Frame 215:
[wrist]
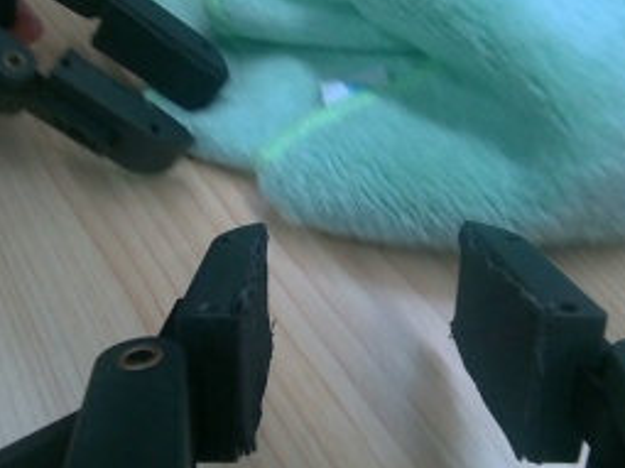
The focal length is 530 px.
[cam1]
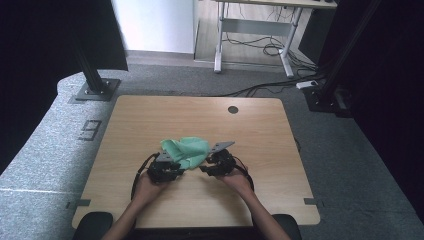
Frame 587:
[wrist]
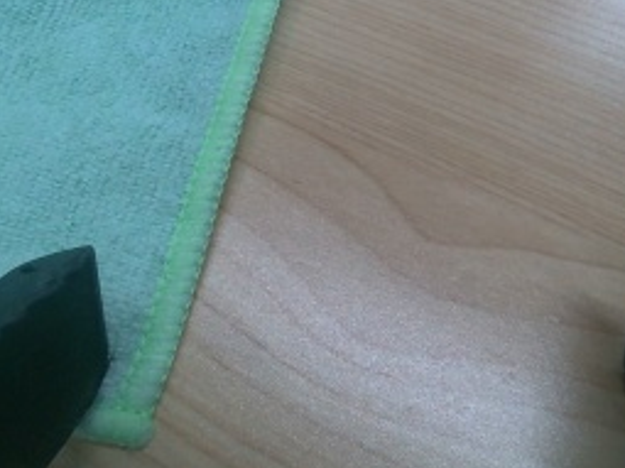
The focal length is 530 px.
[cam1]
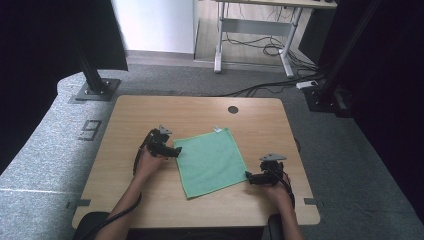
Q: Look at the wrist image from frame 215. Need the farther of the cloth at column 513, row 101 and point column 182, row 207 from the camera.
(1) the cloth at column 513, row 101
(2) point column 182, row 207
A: 2
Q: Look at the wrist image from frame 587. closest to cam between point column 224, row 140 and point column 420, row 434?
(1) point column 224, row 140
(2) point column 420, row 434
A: 2
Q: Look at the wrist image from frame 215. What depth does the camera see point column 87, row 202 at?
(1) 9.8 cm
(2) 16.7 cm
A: 2
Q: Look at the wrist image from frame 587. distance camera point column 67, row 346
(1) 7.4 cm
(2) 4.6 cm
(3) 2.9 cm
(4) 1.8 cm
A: 1
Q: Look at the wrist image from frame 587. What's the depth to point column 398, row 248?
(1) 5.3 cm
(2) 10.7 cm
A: 2
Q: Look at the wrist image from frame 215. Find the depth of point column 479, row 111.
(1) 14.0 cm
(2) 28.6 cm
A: 1
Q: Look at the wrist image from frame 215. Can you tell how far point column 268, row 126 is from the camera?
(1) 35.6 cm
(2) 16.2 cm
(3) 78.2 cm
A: 2
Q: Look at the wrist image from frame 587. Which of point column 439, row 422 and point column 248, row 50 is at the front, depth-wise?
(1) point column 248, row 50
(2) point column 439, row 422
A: 2
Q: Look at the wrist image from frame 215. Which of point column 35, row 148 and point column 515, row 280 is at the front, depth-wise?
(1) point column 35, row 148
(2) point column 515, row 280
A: 2
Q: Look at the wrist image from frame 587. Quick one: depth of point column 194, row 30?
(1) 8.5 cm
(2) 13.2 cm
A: 2
